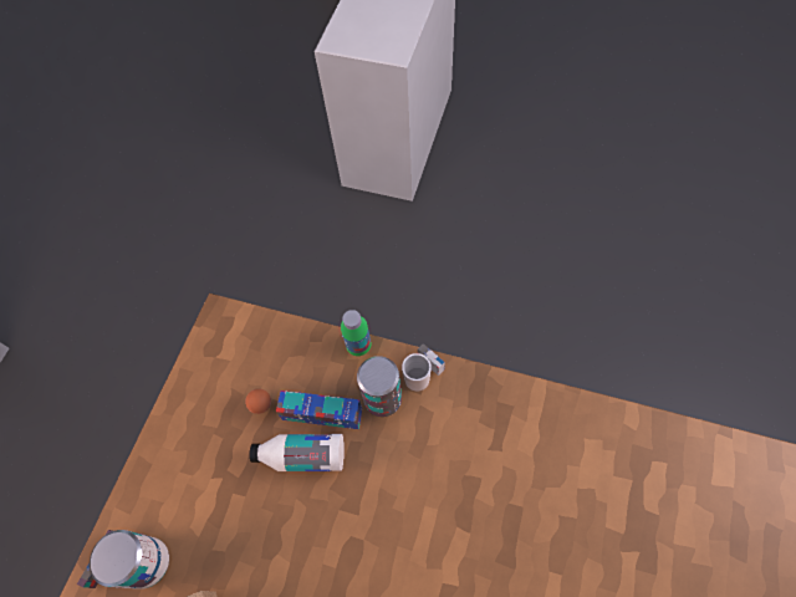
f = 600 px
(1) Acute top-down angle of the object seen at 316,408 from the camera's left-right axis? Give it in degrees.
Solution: about 8 degrees
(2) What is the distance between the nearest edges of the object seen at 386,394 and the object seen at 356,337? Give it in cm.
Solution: about 6 cm
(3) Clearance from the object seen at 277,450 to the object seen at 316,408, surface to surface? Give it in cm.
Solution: about 2 cm
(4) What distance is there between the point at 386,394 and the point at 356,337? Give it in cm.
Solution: about 13 cm
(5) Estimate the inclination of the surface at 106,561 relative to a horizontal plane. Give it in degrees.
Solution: about 0 degrees
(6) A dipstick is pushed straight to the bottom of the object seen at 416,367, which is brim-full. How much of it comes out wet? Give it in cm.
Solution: about 5 cm
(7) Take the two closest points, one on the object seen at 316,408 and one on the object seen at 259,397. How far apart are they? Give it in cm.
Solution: about 2 cm
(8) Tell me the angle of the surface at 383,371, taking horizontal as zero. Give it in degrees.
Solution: about 0 degrees
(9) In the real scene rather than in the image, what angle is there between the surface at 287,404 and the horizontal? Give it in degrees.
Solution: about 0 degrees
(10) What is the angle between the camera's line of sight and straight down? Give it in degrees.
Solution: about 27 degrees
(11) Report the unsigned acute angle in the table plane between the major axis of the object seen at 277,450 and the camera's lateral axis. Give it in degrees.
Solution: about 0 degrees
